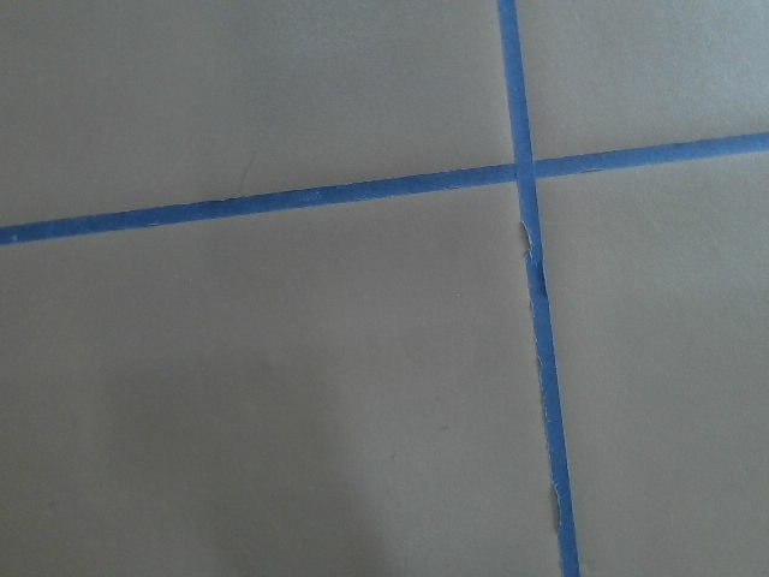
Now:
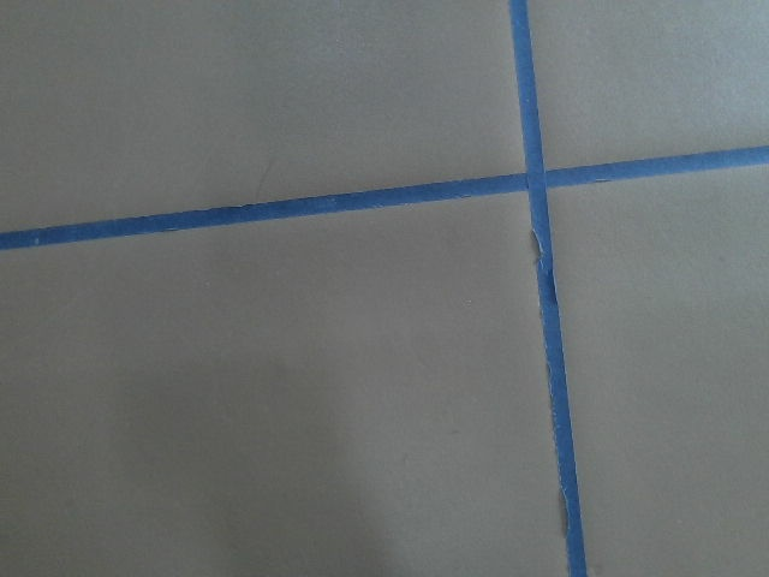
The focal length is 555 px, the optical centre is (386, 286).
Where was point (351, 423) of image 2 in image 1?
[339, 420]
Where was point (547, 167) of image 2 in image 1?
[535, 157]
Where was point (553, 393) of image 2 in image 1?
[544, 387]
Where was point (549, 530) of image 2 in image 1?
[541, 526]
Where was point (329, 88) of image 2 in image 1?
[312, 78]
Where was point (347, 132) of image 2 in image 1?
[331, 123]
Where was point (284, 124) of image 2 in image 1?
[266, 115]
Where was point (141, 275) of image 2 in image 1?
[122, 272]
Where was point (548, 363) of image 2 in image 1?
[538, 357]
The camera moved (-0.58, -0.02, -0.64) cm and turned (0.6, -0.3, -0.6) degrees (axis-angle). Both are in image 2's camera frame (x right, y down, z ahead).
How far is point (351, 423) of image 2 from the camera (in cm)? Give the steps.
Same point in image 1: (339, 420)
Lens distortion: small
Corrected for the turn = (339, 420) rotated by (-0.6, 0.3, 0.6) degrees = (340, 426)
Parallax in x = 340 - 351 = -11 px
Pixels from centre = 340 - 386 = -46 px
Depth = (focal length * move right - pixels from centre * move ahead) / parallax = (555 * (-0.58) - (-46) * (-0.64)) / (-11) = (-321.9 - 29.44) / (-11) = -351.34 / (-11) = 31.9 cm
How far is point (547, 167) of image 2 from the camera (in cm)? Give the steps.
Same point in image 1: (535, 157)
Lens distortion: small
Corrected for the turn = (535, 157) rotated by (-0.6, 0.3, 0.6) degrees = (539, 165)
Parallax in x = 539 - 547 = -8 px, too small to triangulate
Estimated depth ~ 31.7 cm
